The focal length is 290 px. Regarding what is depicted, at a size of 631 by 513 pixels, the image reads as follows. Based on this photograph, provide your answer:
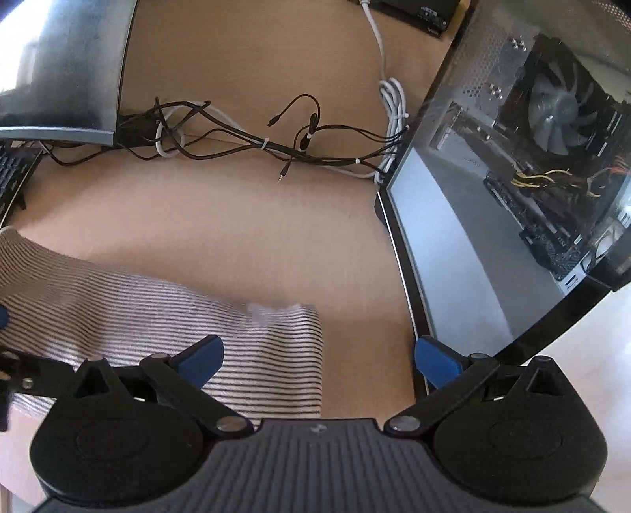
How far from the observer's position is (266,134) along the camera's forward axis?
1.406ft

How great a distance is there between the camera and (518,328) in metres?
0.17

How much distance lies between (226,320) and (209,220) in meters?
0.16

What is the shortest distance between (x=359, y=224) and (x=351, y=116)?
6.95 inches

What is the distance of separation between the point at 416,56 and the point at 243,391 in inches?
18.94

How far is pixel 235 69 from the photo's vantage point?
35.2cm

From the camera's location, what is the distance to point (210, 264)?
0.28 metres

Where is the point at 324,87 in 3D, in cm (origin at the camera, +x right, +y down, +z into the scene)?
(0.7, -27.1, 38.4)

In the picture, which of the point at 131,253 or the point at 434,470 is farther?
the point at 131,253

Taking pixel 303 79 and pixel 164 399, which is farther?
pixel 303 79

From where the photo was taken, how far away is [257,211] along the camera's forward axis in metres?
0.35

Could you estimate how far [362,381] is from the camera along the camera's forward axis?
254mm

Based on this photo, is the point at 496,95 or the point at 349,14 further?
the point at 349,14

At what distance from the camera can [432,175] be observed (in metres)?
0.33

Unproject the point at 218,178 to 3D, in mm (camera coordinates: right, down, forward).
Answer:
(-138, -121, 373)

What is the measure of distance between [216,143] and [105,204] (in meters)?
0.21

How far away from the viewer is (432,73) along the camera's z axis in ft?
1.22
